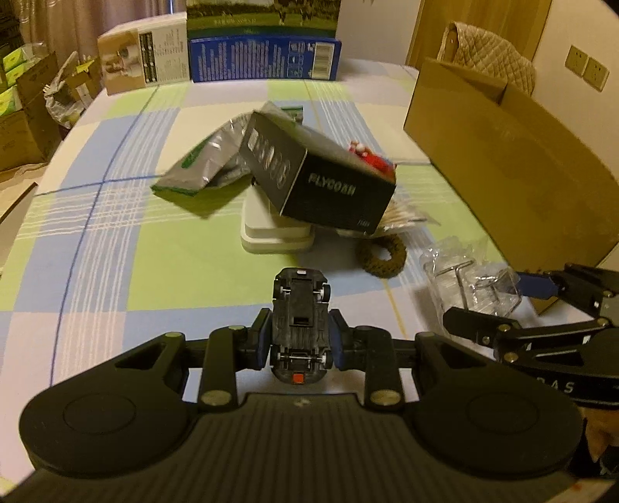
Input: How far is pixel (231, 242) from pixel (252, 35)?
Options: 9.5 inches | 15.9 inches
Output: 15.9 inches
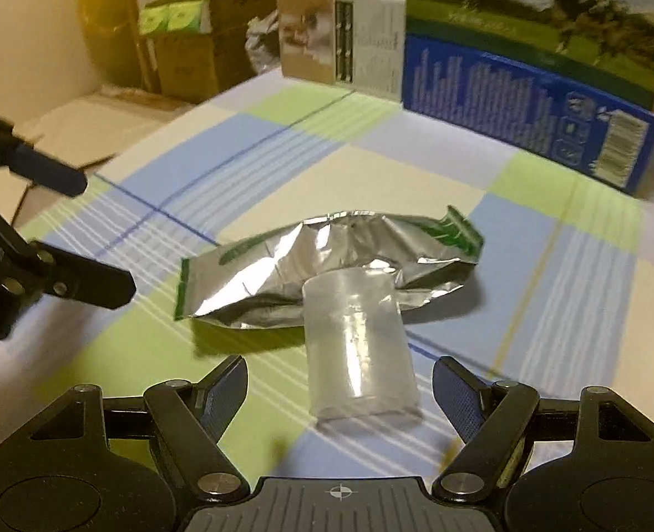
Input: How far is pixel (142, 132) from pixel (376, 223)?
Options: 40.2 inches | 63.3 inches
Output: 40.2 inches
